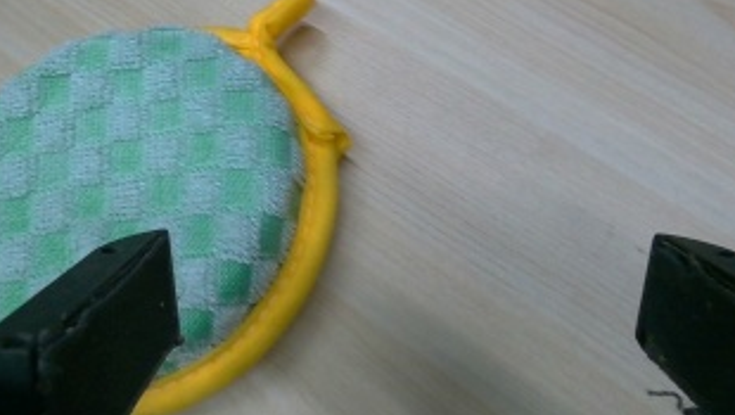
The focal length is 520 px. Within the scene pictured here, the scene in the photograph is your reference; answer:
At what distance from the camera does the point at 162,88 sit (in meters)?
0.144

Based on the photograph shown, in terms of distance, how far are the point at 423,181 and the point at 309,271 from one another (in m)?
0.047

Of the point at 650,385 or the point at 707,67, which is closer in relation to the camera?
the point at 650,385

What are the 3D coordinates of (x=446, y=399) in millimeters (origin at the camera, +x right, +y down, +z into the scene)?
(22, 54, 143)

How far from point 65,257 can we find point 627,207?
159mm

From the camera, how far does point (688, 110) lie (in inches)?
6.40

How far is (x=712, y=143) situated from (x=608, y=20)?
2.06 inches

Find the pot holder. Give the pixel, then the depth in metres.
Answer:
[129, 188], 0.137 metres

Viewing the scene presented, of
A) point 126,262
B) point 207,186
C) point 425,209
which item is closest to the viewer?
point 126,262

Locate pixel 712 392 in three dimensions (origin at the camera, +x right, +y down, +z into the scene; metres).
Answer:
(0.050, 0.027, 0.074)

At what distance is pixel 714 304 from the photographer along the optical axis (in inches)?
2.89

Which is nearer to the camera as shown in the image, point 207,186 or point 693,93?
point 207,186

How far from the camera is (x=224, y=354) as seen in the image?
0.134 meters

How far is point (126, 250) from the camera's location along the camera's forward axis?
0.269 ft

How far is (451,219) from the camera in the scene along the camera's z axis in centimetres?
15.9

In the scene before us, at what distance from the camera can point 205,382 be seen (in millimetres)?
132

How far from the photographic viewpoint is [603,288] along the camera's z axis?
0.149 m

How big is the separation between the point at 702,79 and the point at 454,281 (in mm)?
103
